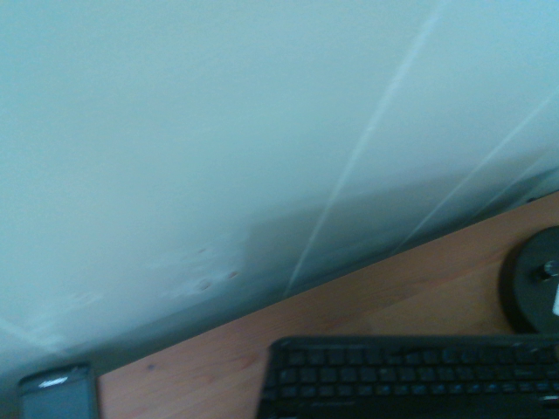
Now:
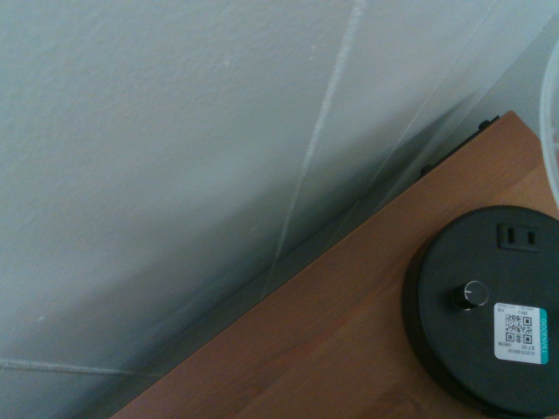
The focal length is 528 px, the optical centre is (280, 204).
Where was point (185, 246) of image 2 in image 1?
[422, 180]
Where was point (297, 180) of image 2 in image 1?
[485, 166]
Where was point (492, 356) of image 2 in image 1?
out of view
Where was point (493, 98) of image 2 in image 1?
out of view
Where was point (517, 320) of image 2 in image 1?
out of view
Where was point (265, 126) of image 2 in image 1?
[503, 120]
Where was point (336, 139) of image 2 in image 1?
[518, 147]
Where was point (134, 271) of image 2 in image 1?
[401, 182]
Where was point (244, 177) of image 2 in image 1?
[474, 148]
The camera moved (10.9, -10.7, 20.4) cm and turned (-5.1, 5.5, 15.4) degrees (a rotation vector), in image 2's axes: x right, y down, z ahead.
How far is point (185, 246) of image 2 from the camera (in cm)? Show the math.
Match in image 1: (422, 180)
Lens distortion: small
Corrected for the turn = (422, 180) rotated by (5.1, -5.5, -15.4) degrees = (353, 104)
Disparity in x = 353 − 185 = 168 px
Pixels from centre = 353 − 280 = 73 px
Depth = (focal length × move right − pixels from centre × move ahead) ÷ disparity = (528 × 10.9 − 73 × 20.4) ÷ 168 = (5755.2 − 1489.2) ÷ 168 = 4266 ÷ 168 = 25.4 cm
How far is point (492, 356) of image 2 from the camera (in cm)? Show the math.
Match in image 1: out of view, so can't triangulate
Depth by eye ≈ 29.6 cm
